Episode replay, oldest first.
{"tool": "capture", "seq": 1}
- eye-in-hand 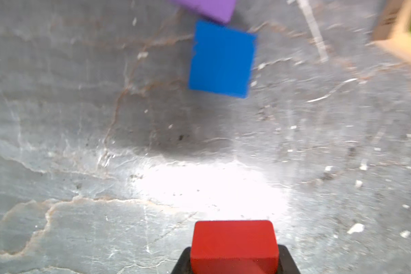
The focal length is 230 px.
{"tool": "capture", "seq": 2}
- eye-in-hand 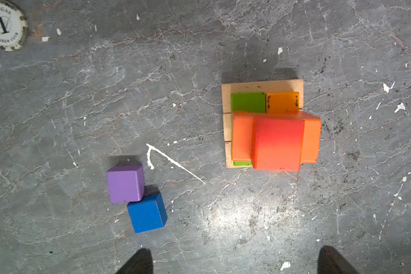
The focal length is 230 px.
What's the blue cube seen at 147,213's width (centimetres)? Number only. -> 3.3
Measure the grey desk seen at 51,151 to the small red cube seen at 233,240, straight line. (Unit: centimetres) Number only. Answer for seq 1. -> 10.5
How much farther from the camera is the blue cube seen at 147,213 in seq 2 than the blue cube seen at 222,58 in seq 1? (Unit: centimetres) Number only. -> 11.7
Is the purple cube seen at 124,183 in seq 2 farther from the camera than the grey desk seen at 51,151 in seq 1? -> yes
